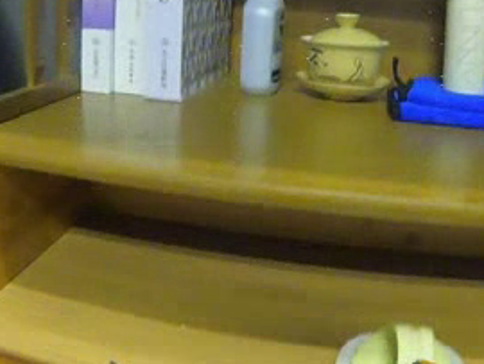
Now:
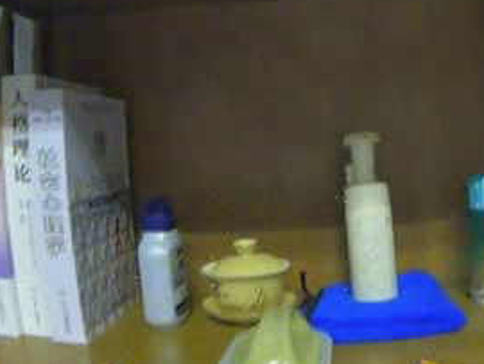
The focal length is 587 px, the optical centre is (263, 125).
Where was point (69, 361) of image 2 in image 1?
[156, 118]
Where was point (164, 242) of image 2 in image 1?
[268, 4]
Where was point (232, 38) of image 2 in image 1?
out of view
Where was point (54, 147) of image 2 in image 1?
out of view
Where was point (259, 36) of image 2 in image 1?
out of view
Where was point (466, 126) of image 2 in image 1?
out of view
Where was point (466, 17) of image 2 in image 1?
out of view
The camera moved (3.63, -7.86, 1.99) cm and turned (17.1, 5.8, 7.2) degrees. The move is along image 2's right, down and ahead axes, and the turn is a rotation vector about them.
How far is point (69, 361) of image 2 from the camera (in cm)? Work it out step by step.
Same point in image 1: (156, 118)
Lens distortion: too large to triangulate
Estimated depth ≈ 42.0 cm
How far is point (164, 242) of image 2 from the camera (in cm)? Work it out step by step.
Same point in image 1: (268, 4)
Lens distortion: too large to triangulate
Estimated depth ≈ 50.8 cm
